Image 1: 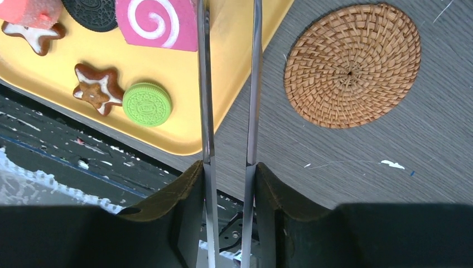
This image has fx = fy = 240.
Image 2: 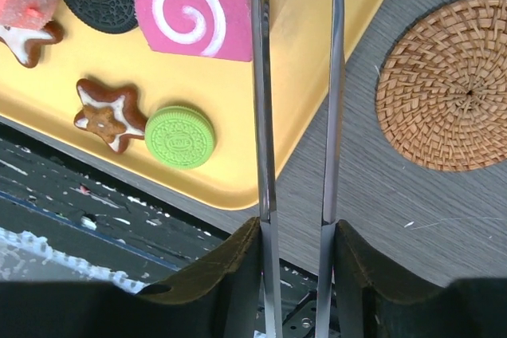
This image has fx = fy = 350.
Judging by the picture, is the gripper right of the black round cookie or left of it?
right
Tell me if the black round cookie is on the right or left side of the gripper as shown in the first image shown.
left
